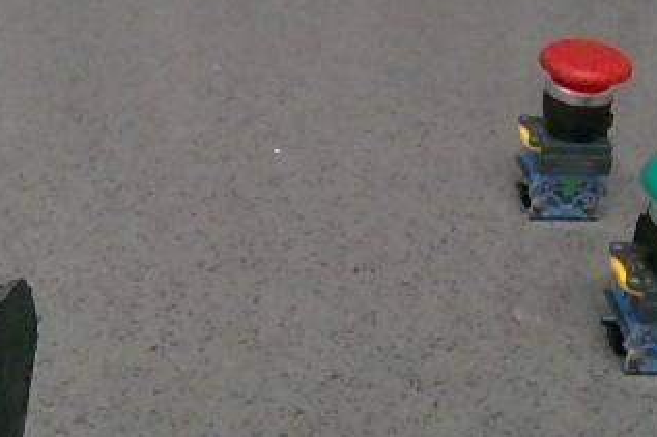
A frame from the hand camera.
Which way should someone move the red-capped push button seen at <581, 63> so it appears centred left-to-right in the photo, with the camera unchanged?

left

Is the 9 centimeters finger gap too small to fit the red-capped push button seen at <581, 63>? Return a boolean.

false

